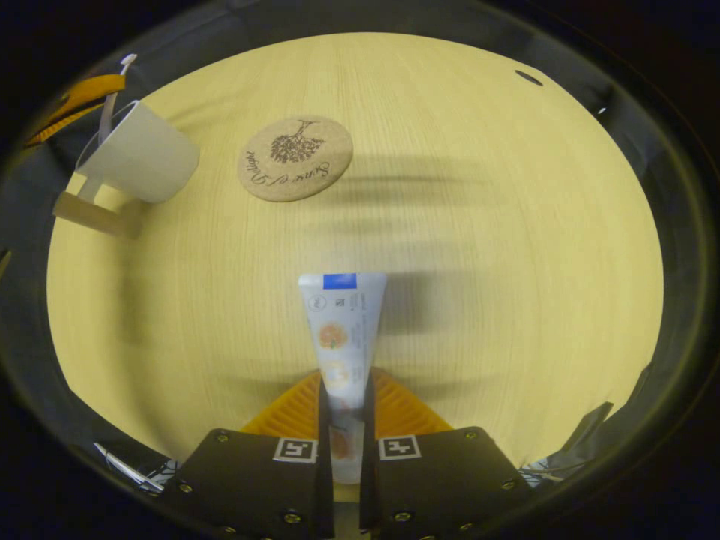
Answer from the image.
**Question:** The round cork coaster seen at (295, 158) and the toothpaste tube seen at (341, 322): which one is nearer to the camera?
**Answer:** the toothpaste tube

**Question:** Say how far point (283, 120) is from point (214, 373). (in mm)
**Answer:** about 249 millimeters

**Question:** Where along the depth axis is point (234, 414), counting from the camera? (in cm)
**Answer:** about 13.8 centimeters

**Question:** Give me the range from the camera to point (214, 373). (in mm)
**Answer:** about 143 millimeters

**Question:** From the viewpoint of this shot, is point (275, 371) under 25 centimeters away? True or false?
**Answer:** true

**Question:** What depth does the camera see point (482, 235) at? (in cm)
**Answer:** about 14.8 centimeters

